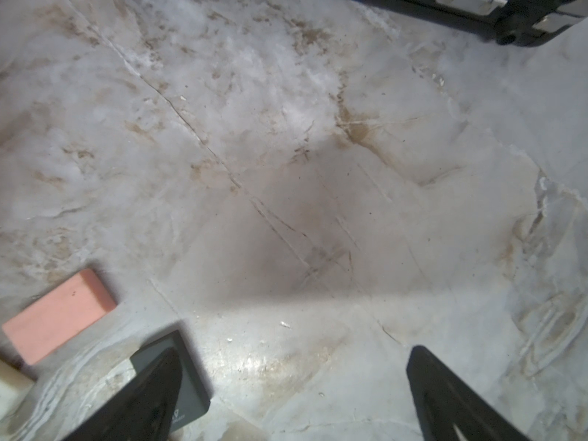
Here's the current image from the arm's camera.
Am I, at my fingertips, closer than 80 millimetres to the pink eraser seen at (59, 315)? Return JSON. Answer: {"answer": false}
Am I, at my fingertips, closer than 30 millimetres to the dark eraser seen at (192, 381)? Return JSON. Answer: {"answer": false}
